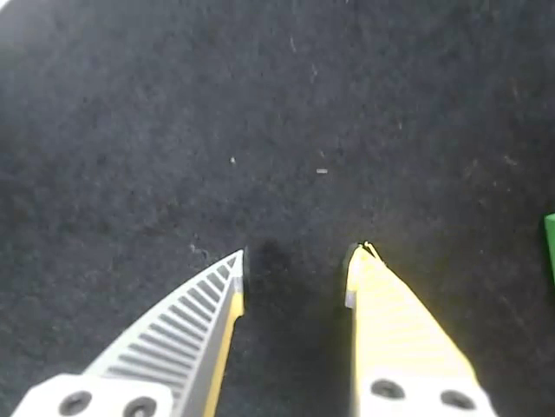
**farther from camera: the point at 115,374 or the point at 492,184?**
the point at 492,184

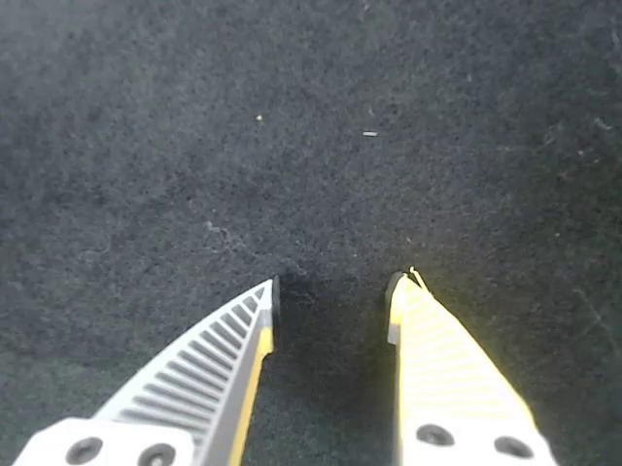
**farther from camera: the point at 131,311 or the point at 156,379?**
the point at 131,311

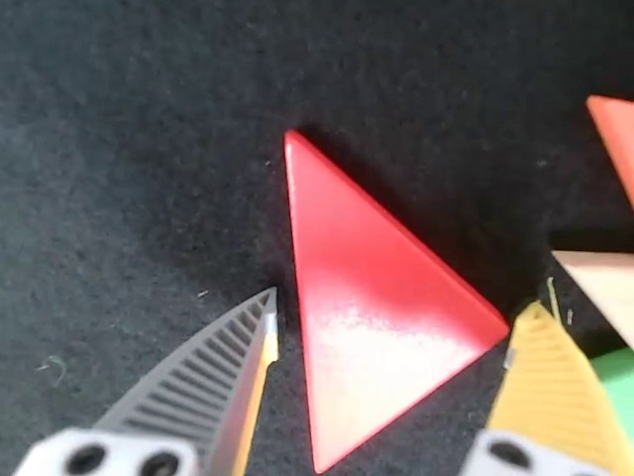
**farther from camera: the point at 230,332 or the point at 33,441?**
the point at 33,441

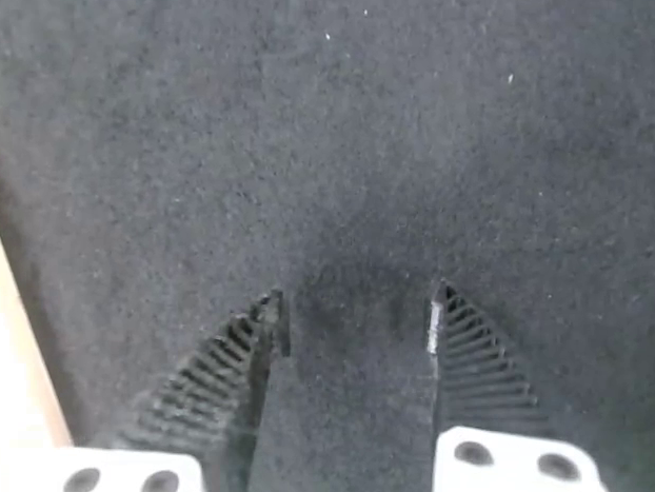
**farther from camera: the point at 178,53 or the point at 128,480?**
the point at 178,53

